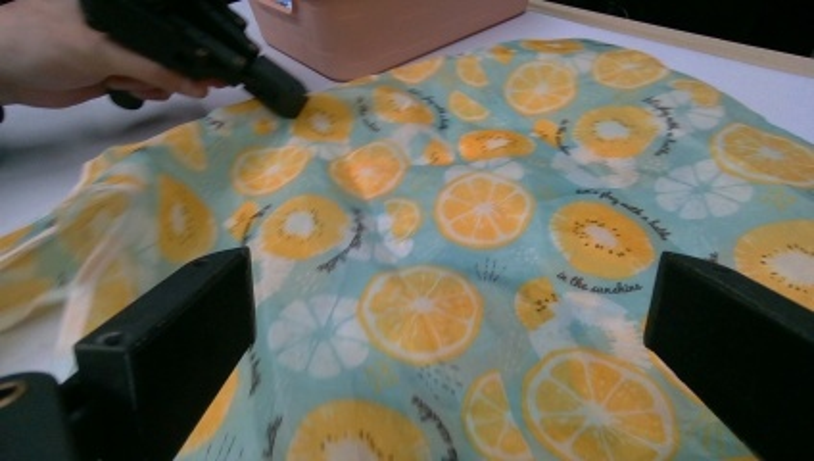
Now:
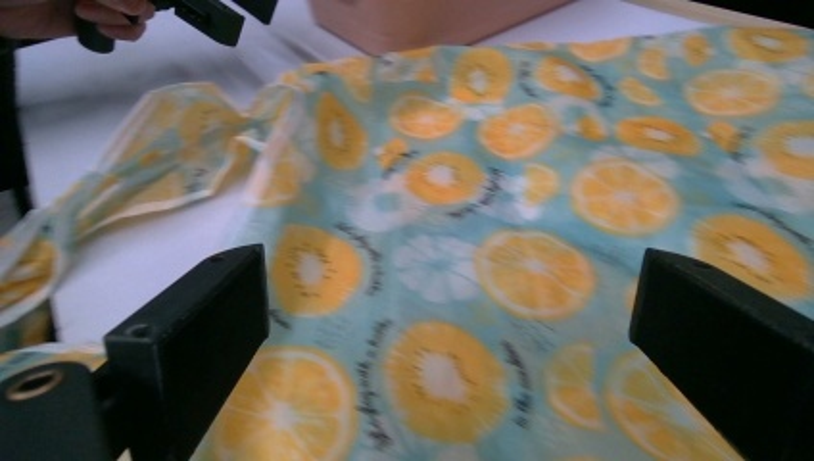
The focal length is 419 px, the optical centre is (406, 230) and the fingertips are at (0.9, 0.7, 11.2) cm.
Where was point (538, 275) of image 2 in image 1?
[427, 313]
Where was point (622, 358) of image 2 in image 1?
[530, 373]
